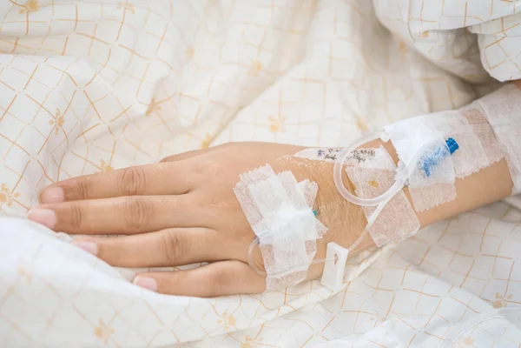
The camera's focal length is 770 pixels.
In reality, the medical tape at (281,223) is 1.3 in wide.
Looking through the camera, the medical tape at (281,223) is about 15.7 in away.
The estimated length of the medical tape at (281,223) is 2.5 in.
